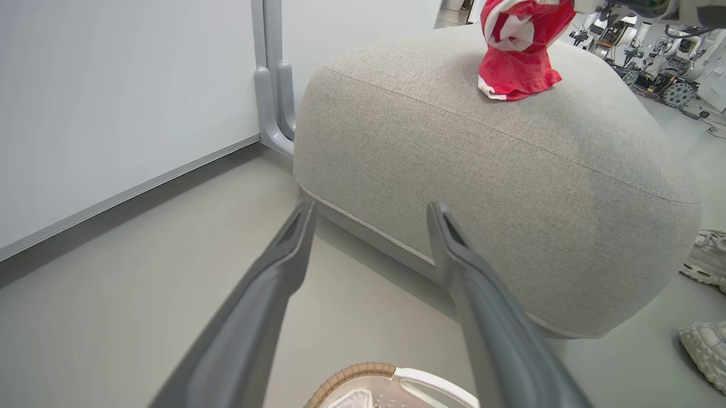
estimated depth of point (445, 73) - 38.3 cm
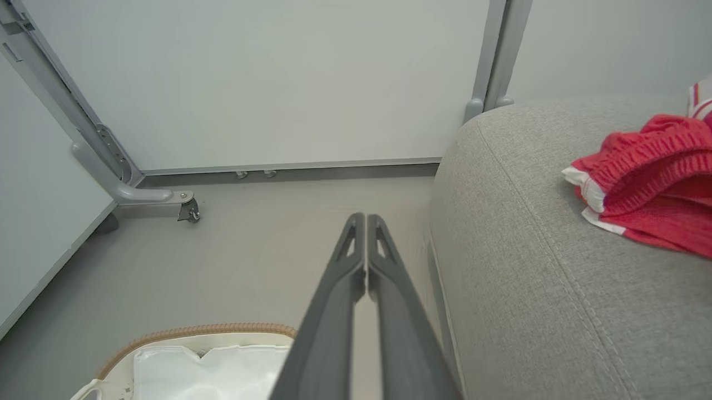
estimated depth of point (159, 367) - 37.3 cm
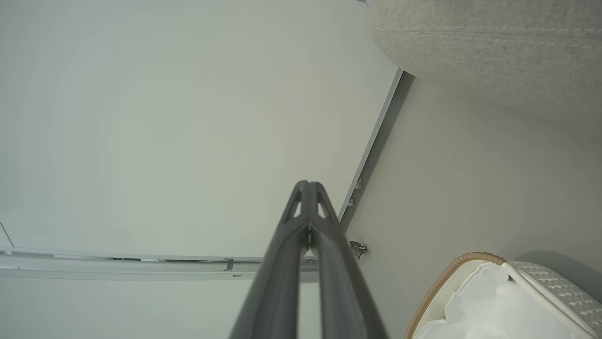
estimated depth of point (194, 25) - 54.3 cm
